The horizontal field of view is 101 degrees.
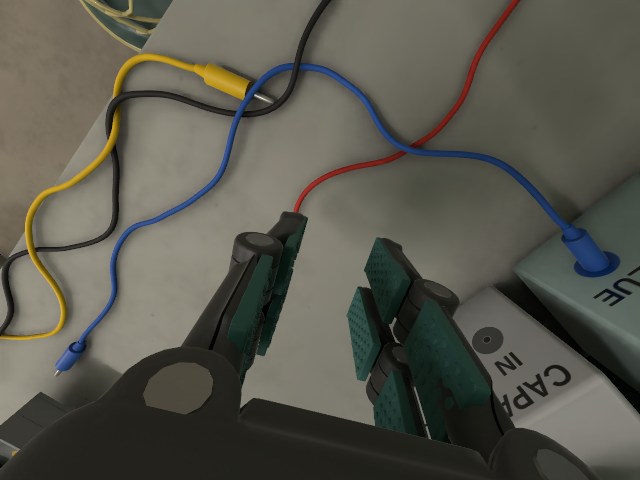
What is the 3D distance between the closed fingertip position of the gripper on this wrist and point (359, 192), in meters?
0.10

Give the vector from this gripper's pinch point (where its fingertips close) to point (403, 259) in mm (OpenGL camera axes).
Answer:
(31, 13, 15)

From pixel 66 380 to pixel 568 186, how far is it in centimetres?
48.5

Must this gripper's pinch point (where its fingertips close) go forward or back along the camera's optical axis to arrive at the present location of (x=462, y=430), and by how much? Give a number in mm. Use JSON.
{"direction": "back", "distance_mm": 75}

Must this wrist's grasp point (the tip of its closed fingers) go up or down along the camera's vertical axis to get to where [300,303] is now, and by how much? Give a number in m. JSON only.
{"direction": "down", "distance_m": 0.035}

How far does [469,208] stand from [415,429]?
17.9 centimetres

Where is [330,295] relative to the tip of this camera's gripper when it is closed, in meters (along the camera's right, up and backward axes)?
(0.005, -0.027, -0.106)

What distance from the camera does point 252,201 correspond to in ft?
0.68

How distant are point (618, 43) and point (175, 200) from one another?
1.067ft

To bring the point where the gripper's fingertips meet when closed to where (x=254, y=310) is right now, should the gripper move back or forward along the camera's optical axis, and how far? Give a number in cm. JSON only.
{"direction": "back", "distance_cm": 7.2}

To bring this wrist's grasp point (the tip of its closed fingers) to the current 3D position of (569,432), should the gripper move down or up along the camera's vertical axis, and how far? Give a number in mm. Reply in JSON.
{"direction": "down", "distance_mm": 84}

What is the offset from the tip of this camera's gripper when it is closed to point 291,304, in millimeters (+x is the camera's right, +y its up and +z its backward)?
(-30, -36, -109)

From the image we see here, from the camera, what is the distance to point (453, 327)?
0.07 m

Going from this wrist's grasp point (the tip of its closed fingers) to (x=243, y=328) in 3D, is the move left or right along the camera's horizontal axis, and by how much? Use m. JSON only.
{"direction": "left", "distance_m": 0.018}

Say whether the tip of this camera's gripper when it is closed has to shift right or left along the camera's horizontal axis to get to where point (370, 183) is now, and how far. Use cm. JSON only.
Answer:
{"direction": "right", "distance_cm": 3.5}

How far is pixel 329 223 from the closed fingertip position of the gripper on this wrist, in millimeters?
92

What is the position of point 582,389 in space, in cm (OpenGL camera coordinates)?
(13.5, -7.7, -13.7)

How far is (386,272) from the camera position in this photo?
0.11 meters

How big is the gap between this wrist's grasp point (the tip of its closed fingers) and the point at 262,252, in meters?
0.05

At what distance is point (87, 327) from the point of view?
0.810 feet
